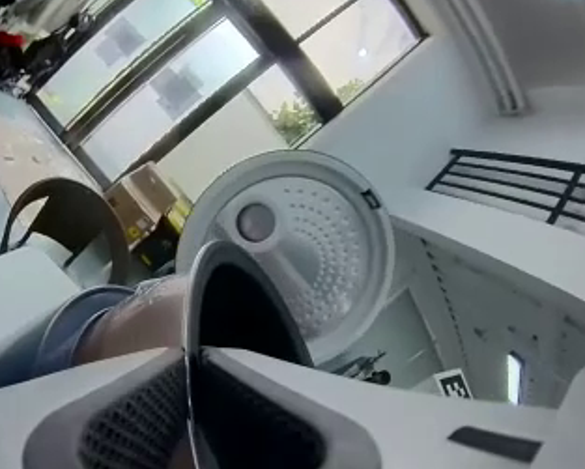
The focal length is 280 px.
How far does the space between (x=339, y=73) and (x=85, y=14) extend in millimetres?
3317

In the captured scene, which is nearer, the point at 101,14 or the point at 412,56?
the point at 101,14

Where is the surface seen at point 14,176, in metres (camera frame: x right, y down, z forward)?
(-2.169, -0.449, 1.522)

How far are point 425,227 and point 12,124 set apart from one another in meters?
4.60

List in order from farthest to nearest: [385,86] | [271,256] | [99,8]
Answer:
[385,86] → [99,8] → [271,256]

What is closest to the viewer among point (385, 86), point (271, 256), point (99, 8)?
point (271, 256)

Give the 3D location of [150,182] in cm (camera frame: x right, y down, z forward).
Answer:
(-143.5, -54.1, 264.6)

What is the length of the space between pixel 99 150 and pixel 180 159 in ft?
3.42

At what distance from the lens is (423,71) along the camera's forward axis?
386.6cm

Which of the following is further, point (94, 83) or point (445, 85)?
point (445, 85)

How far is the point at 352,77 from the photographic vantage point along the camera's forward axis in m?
3.77

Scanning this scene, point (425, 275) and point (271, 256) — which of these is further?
point (425, 275)

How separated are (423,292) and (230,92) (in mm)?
4289

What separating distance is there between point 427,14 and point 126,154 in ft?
15.87

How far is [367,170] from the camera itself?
12.825 ft

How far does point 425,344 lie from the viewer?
535.0cm

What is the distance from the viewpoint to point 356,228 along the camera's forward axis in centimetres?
38.1

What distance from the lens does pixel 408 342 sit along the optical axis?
516.6cm

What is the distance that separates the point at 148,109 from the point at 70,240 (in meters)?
2.60

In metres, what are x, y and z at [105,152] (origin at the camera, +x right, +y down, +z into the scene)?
(-2.235, -1.021, 2.881)

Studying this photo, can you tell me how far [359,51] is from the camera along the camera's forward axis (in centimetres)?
371.9

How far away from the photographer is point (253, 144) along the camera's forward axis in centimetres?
353.4

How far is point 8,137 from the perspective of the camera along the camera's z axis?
5.432 feet
